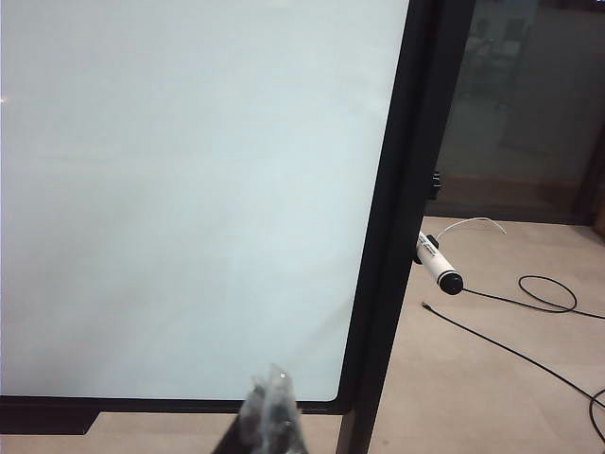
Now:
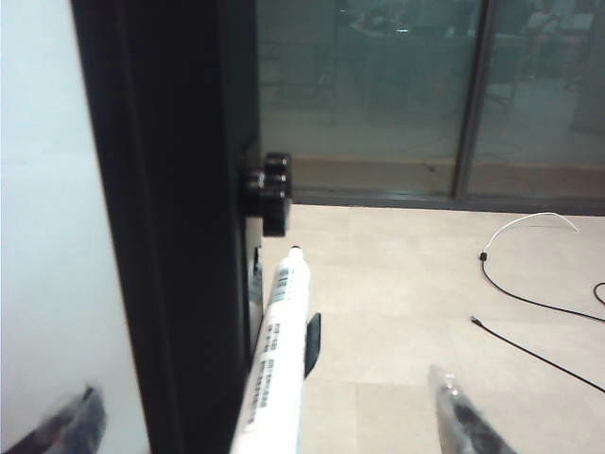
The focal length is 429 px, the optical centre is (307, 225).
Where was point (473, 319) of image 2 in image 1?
[423, 304]
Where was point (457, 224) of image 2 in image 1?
hidden
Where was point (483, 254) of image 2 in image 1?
hidden
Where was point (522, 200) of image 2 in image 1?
[460, 207]
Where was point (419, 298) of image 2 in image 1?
hidden
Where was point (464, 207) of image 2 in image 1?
hidden
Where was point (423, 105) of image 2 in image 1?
hidden
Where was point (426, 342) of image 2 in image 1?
hidden
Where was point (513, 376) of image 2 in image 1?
[457, 349]
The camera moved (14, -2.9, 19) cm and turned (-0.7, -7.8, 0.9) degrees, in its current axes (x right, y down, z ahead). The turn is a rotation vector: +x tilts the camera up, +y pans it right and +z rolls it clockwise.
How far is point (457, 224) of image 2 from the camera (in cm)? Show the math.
Match in image 1: hidden, so can't triangulate
Depth by eye ≈ 210.7 cm
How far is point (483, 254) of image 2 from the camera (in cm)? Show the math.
Match in image 1: hidden, so can't triangulate
Depth by eye ≈ 183.0 cm
